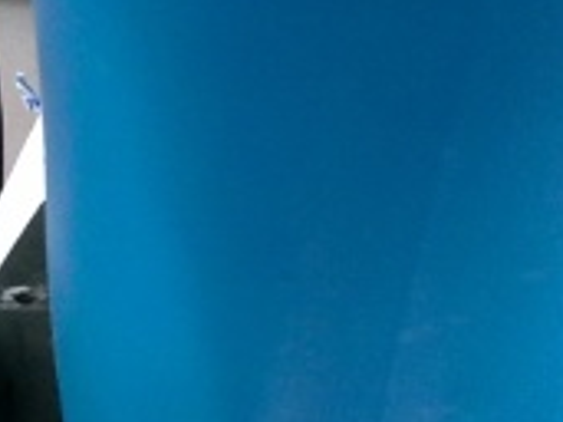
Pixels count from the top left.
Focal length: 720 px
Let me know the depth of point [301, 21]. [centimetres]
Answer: 4.1 centimetres.
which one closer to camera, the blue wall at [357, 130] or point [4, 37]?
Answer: The blue wall at [357, 130].
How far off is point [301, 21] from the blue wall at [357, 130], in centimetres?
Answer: 0.8 centimetres.
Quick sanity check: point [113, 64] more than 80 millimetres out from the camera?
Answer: No.
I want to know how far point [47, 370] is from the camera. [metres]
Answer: 0.079 metres.
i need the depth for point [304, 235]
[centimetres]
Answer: 4.9 centimetres.
